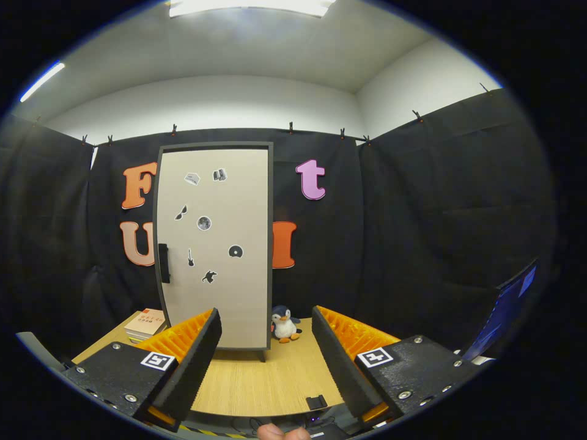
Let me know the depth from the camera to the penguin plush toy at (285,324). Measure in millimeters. Roughly 750 millimeters.
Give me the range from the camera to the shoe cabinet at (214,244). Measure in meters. Maybe 0.53 meters.
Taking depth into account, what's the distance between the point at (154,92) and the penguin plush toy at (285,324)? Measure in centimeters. Roughly 196 centimeters in a straight line.
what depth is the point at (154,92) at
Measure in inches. About 37 inches.
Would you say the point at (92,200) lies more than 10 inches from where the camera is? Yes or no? Yes.
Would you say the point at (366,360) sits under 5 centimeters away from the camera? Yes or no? No.
